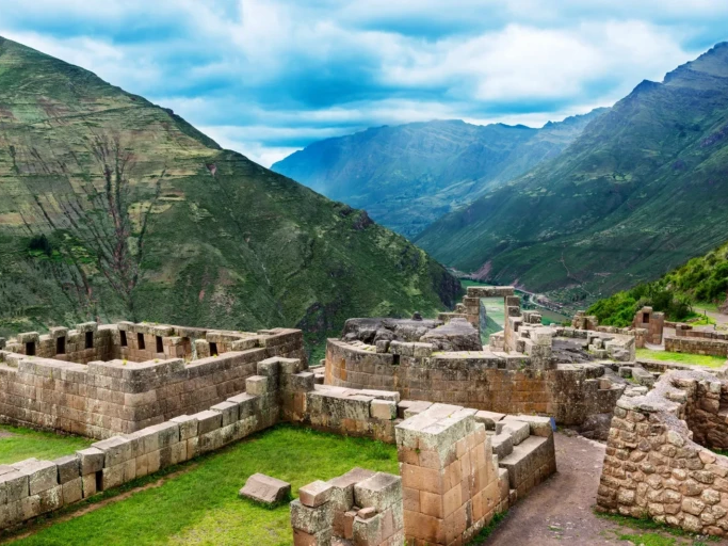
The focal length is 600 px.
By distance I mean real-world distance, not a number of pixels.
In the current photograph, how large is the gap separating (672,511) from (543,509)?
2.11 meters

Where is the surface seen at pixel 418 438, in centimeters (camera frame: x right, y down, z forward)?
(82, 251, 910)

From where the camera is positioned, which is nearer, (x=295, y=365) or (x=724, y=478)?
(x=724, y=478)

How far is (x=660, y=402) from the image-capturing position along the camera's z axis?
11.2 meters

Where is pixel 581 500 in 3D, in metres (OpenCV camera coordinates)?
(4.07, 4.27, 11.36)

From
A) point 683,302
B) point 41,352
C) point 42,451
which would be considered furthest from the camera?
point 683,302

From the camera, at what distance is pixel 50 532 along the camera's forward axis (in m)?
9.25

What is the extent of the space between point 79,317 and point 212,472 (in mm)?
71796

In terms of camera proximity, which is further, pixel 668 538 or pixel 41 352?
pixel 41 352

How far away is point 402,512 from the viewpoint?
8373 millimetres

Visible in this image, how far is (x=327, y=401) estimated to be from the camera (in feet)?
45.5

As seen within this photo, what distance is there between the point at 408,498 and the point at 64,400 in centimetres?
1023

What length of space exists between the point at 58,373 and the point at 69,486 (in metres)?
6.00

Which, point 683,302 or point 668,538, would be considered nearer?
point 668,538

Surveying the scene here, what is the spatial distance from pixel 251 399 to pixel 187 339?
7.60 meters

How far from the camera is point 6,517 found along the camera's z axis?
362 inches

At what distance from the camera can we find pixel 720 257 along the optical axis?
2521 inches

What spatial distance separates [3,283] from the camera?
75.0 m

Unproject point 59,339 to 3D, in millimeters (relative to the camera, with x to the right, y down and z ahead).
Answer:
(-10256, 2245, 19994)

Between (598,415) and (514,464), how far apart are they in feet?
19.0

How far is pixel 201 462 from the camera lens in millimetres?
12248

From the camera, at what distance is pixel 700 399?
13775mm

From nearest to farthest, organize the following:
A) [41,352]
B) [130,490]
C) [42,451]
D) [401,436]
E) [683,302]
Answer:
1. [401,436]
2. [130,490]
3. [42,451]
4. [41,352]
5. [683,302]
